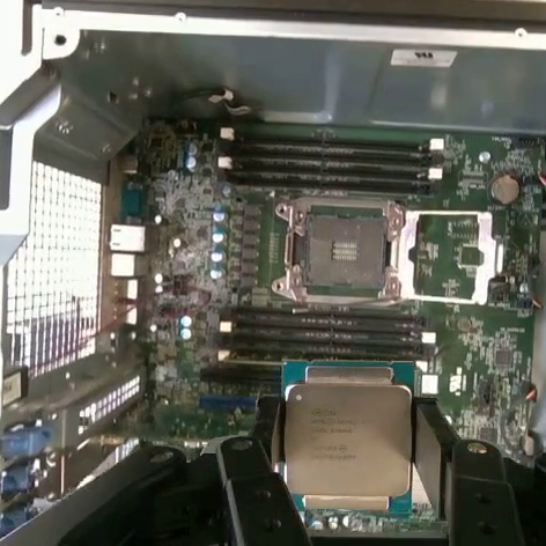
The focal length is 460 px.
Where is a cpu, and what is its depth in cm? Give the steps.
Pixel: (341, 440)
Endpoints: (342, 508), (348, 366)
Span in the image = √((348 - 342)² + (508 - 366)²) = 142 px
Actual span ≈ 4.8 cm
Depth = focal length · actual span / span in the image = 460 · 4.8 / 142 = 15.5 cm
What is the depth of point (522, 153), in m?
0.334
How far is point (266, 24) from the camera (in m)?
0.184
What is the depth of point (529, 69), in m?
0.224
